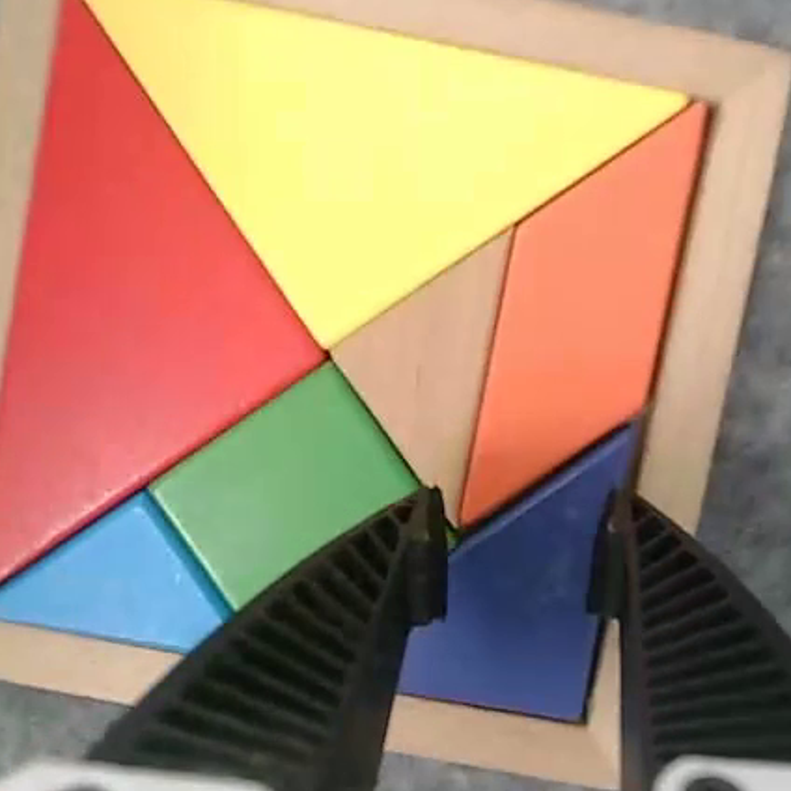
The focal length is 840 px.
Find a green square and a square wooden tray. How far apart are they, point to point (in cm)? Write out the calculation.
Green square: pixel (278, 478), depth ~ 13.3 cm
Square wooden tray: pixel (745, 217), depth ~ 13.3 cm
Difference in the image plane ~ 8.4 cm
Depth difference = 13.3 - 13.3 = 0.0 cm
Total distance = sqrt(difference in the image plane**2 + depth difference**2) = sqrt(8.4**2 + 0.0**2) = 8.4 cm
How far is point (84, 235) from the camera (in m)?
0.133
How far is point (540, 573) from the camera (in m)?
0.136
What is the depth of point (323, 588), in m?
0.104
